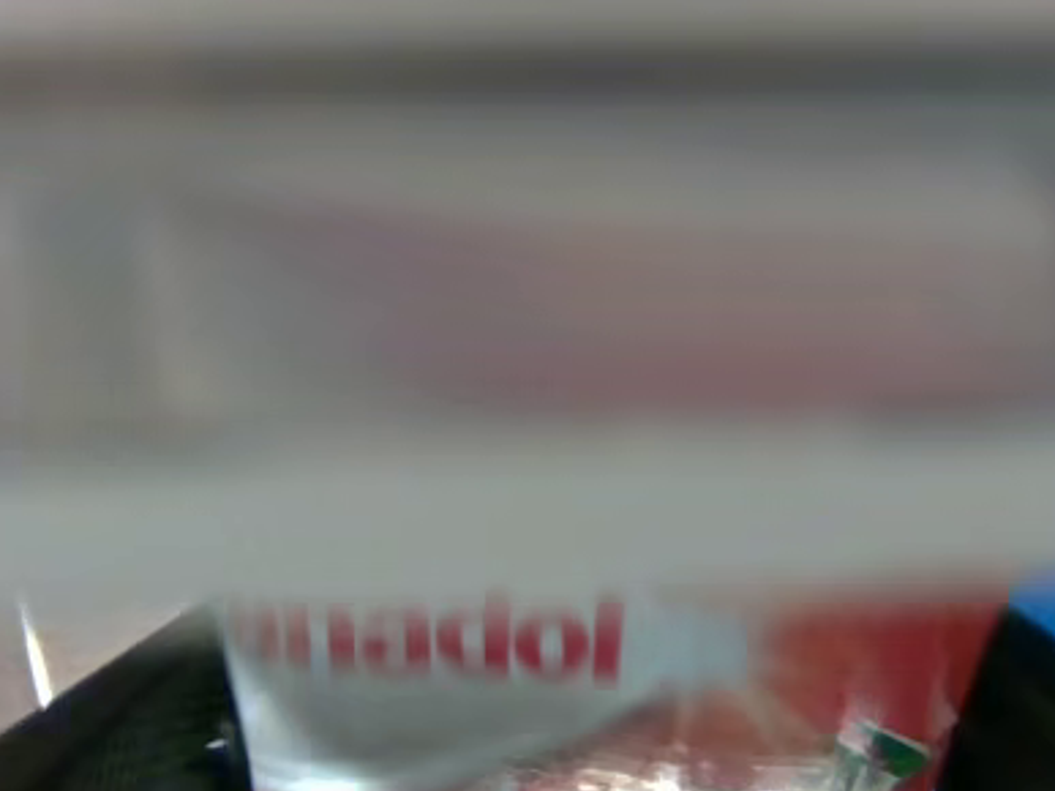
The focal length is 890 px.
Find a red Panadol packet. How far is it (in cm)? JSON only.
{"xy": [691, 694], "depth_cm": 6.8}
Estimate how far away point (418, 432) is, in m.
0.110
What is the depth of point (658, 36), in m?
0.099
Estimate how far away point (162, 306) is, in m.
0.104
